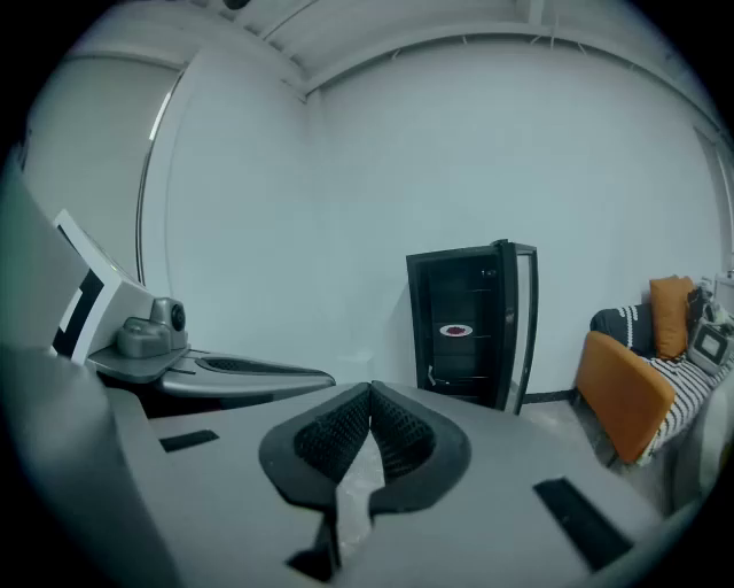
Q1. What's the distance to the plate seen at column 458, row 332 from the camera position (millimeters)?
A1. 785

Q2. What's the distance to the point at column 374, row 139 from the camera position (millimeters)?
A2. 991

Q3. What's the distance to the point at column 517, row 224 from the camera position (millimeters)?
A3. 759

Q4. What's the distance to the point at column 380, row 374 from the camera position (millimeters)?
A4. 1275

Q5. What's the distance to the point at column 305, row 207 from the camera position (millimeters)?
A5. 1143

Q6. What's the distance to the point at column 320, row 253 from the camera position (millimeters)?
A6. 1267

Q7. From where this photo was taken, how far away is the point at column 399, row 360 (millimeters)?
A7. 1190

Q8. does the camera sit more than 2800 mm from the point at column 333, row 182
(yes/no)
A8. No

